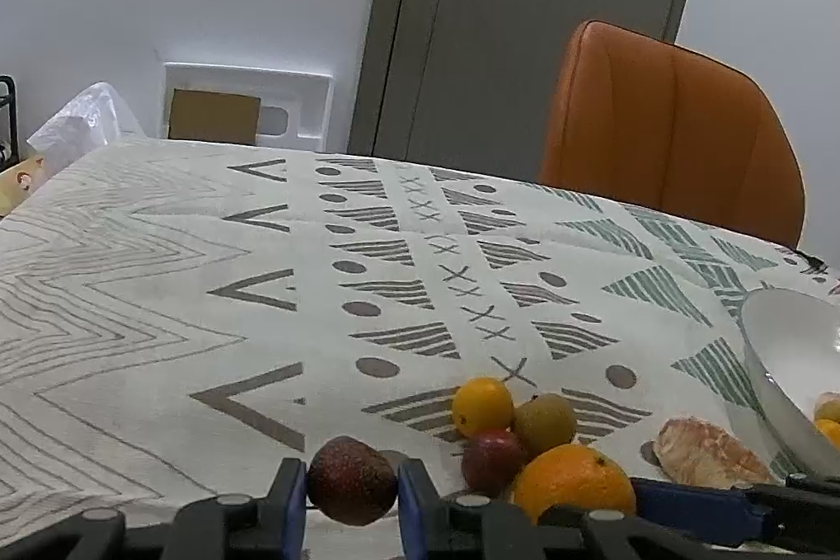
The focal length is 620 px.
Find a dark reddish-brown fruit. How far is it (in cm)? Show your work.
Position in the image: (349, 478)
Edge pixels: (331, 518), (372, 449)
Size in pixels = sqrt((372 - 331)**2 + (518 - 449)**2) = 80 px
Physical size ~ 2.0 cm
Distance = focal length * physical size / size in pixels = 620 * 2.0 / 80 = 15.5 cm
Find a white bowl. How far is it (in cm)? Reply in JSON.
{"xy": [807, 348], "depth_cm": 32.3}
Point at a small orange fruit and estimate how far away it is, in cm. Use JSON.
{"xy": [574, 475], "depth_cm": 18.8}
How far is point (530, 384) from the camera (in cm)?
26.5
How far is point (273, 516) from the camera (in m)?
0.108
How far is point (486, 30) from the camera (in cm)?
148.1
